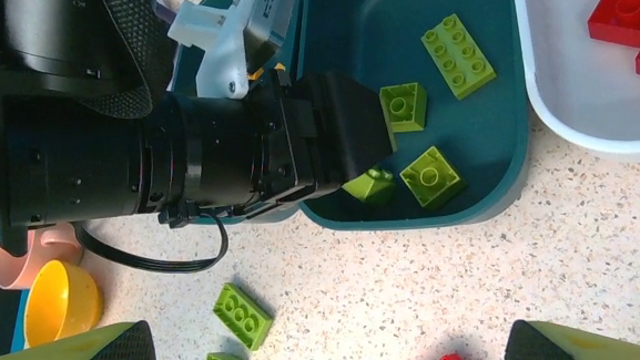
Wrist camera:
Would the long green lego at [466, 70] have to move rightward in the picture to reach its centre?
No.
Is more or less of the white tray at [616, 112] found on the photo's right half than on its left half?
More.
